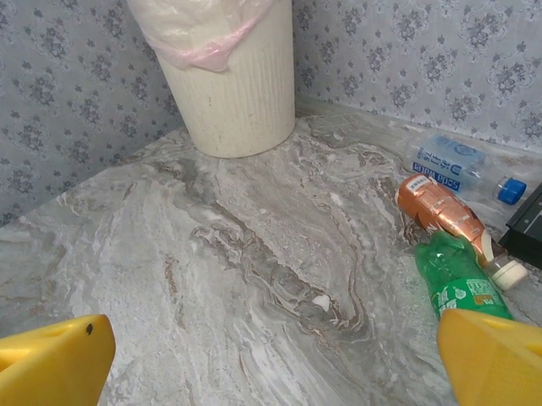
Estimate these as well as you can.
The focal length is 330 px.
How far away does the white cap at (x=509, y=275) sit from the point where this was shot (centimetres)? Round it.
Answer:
The depth is 34 centimeters.
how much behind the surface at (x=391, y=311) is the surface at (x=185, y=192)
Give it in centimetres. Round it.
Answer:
About 21 centimeters further away.
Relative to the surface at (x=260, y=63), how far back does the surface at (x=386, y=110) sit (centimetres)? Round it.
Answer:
18 centimeters.
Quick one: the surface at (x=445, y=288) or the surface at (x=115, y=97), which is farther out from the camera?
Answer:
That's the surface at (x=115, y=97).
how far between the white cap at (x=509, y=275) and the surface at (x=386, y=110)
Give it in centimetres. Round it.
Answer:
Close to 44 centimeters.
